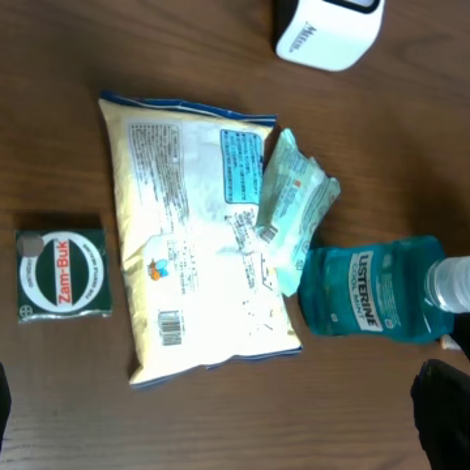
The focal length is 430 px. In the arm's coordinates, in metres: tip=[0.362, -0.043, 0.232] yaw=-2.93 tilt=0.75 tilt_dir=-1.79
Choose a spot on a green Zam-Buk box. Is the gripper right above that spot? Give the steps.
Green Zam-Buk box: pixel (63, 255)
Spot straight below the gripper: (88, 342)
Gap right in the image ≈ -0.024 m
Gap up in the image ≈ 0.060 m
Image right, in the arm's axes = (cos(yaw), sin(yaw)) = (cos(-2.93), sin(-2.93)) = (-0.978, -0.210)
Image up, in the arm's axes = (-sin(yaw), cos(yaw)) = (0.210, -0.978)
Move = gap right * image right + gap up * image up = -0.024 * (-0.978, -0.210) + 0.060 * (0.210, -0.978) = (0.036, -0.054) m
Goal = tip + move = (0.362, -0.043) + (0.036, -0.054) = (0.398, -0.097) m
Distance to move = sqrt(0.036^2 + (-0.054)^2) = 0.065 m
Lined up (within 0.02 m)? 0.065 >= 0.02, so no
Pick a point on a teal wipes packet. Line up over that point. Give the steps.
Teal wipes packet: pixel (300, 191)
Spot straight below the gripper: (88, 342)
Gap right in the image ≈ 0.163 m
Gap up in the image ≈ 0.126 m
Image right, in the arm's axes = (cos(yaw), sin(yaw)) = (cos(-2.93), sin(-2.93)) = (-0.978, -0.210)
Image up, in the arm's axes = (-sin(yaw), cos(yaw)) = (0.210, -0.978)
Move = gap right * image right + gap up * image up = 0.163 * (-0.978, -0.210) + 0.126 * (0.210, -0.978) = (-0.133, -0.157) m
Goal = tip + move = (0.362, -0.043) + (-0.133, -0.157) = (0.229, -0.200) m
Distance to move = sqrt((-0.133)^2 + (-0.157)^2) = 0.206 m
Lined up to begin with (within 0.02 m)? 0.206 >= 0.02, so no
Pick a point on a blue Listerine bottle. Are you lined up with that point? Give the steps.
Blue Listerine bottle: pixel (388, 289)
Spot straight below the gripper: (88, 342)
Gap right in the image ≈ 0.184 m
Gap up in the image ≈ 0.039 m
Image right, in the arm's axes = (cos(yaw), sin(yaw)) = (cos(-2.93), sin(-2.93)) = (-0.978, -0.210)
Image up, in the arm's axes = (-sin(yaw), cos(yaw)) = (0.210, -0.978)
Move = gap right * image right + gap up * image up = 0.184 * (-0.978, -0.210) + 0.039 * (0.210, -0.978) = (-0.172, -0.077) m
Goal = tip + move = (0.362, -0.043) + (-0.172, -0.077) = (0.190, -0.120) m
Distance to move = sqrt((-0.172)^2 + (-0.077)^2) = 0.188 m
Lined up (within 0.02 m)? 0.188 >= 0.02, so no
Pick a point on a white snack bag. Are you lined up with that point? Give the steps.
White snack bag: pixel (187, 145)
Spot straight below the gripper: (88, 342)
Gap right in the image ≈ 0.051 m
Gap up in the image ≈ 0.136 m
Image right, in the arm's axes = (cos(yaw), sin(yaw)) = (cos(-2.93), sin(-2.93)) = (-0.978, -0.210)
Image up, in the arm's axes = (-sin(yaw), cos(yaw)) = (0.210, -0.978)
Move = gap right * image right + gap up * image up = 0.051 * (-0.978, -0.210) + 0.136 * (0.210, -0.978) = (-0.021, -0.144) m
Goal = tip + move = (0.362, -0.043) + (-0.021, -0.144) = (0.341, -0.187) m
Distance to move = sqrt((-0.021)^2 + (-0.144)^2) = 0.146 m
Lined up (within 0.02 m)? 0.146 >= 0.02, so no
